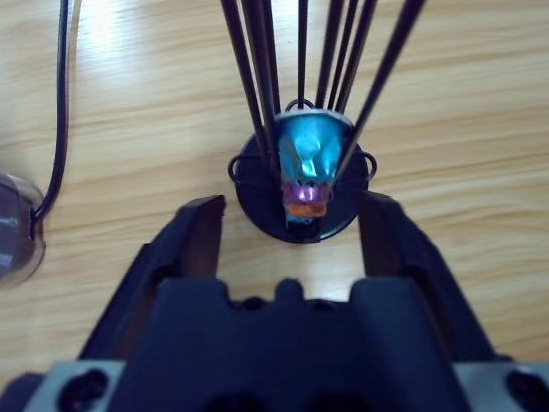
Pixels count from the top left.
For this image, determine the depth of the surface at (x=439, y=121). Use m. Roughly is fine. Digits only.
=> 0.26
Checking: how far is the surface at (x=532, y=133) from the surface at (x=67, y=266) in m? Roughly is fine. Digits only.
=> 0.41
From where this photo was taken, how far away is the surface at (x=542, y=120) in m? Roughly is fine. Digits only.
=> 0.25
